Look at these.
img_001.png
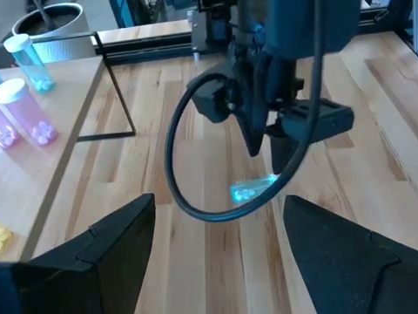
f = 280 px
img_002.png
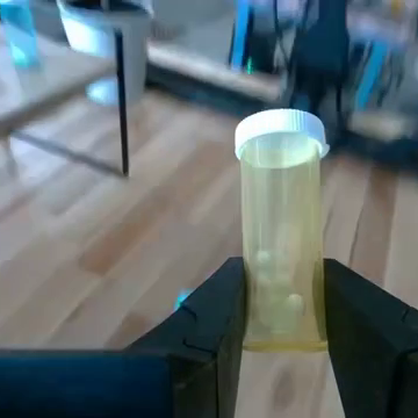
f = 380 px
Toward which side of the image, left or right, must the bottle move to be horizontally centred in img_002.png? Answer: left
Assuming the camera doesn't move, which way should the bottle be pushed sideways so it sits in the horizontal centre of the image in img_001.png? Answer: right
